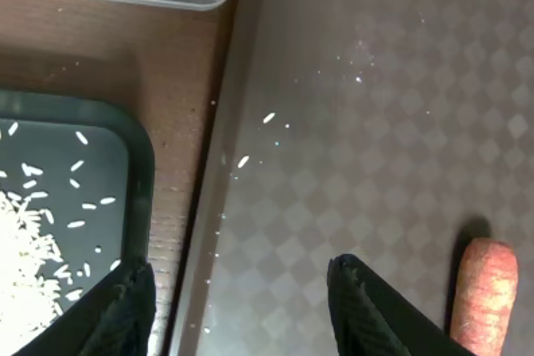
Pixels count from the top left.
<question>Determine the vertical component, in the gripper camera image, of the carrot at x=486, y=289's offset from the gripper's pointing line. (Unit: inches) Answer in a sentence.</question>
<answer>In the wrist camera image, the vertical offset of the carrot at x=486, y=289 from the gripper's pointing line is 3.9in down.</answer>
<question>The black tray at x=113, y=175 within 7in of the fingers' ends?</question>
<answer>Yes</answer>
<question>In image terms, is the carrot at x=486, y=289 left of the end effector?</question>
<answer>No</answer>
<question>How far should I advance the hand so its fingertips are level with the carrot at x=486, y=289? (Unit: inches) Answer in a sentence.</question>
<answer>The gripper's remaining advance to be level with the carrot at x=486, y=289 is 3.4in.</answer>
